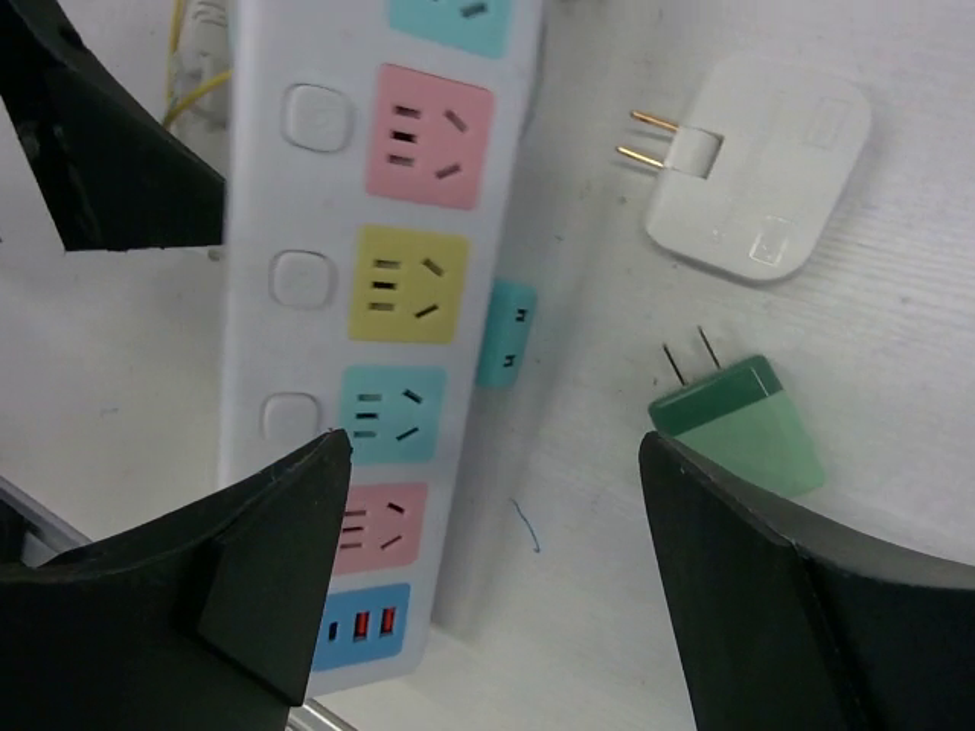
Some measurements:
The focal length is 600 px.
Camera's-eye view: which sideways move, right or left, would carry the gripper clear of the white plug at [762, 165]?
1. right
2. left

2

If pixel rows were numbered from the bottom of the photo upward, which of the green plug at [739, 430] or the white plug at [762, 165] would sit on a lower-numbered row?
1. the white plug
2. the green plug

2

